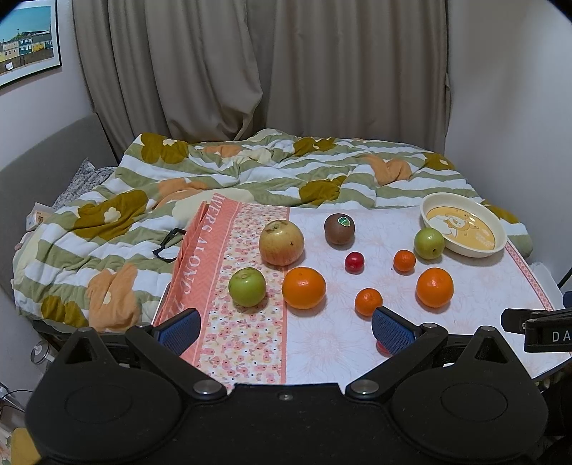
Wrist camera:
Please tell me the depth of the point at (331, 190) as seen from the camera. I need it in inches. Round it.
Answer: 35 in from the camera.
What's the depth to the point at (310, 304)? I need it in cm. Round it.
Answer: Its depth is about 34 cm.
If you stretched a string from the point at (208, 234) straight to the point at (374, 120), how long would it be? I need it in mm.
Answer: About 1377 mm, straight-line.
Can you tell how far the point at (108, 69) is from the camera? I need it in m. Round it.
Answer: 1.04 m or so.
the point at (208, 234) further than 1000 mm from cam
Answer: nope
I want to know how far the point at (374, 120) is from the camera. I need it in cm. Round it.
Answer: Its depth is about 142 cm.
